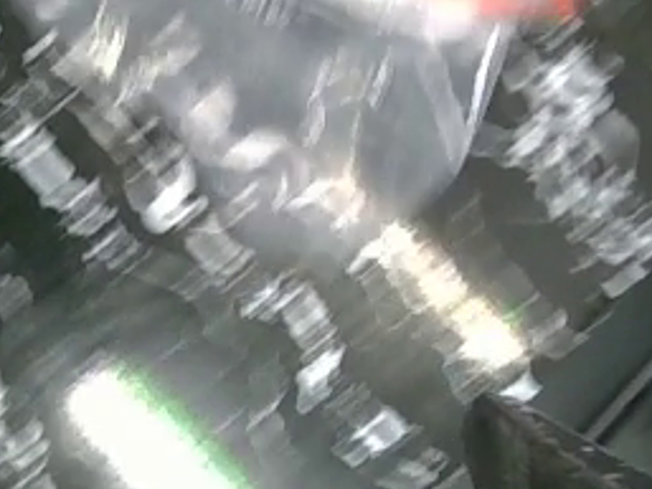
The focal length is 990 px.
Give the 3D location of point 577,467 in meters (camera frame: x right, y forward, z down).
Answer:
(0.028, 0.113, 0.025)

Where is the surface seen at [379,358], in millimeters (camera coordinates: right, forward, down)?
(23, 456, 52)

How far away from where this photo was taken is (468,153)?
1.612 ft

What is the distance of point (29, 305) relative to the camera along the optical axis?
1.354 feet

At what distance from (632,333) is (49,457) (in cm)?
28.7

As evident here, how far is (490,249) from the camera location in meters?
0.484

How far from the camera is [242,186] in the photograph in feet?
1.486

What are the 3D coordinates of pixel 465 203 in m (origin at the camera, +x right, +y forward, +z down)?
(0.065, 0.485, -0.019)

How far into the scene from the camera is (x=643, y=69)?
0.531m

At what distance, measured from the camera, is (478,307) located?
476 millimetres

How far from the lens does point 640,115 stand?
0.526m

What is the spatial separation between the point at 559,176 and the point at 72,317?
0.812ft

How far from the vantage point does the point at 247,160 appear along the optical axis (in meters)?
0.456

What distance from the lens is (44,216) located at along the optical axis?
1.386 feet

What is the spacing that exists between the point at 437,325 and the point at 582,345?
0.075 metres

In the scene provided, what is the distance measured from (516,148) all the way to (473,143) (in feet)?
0.074
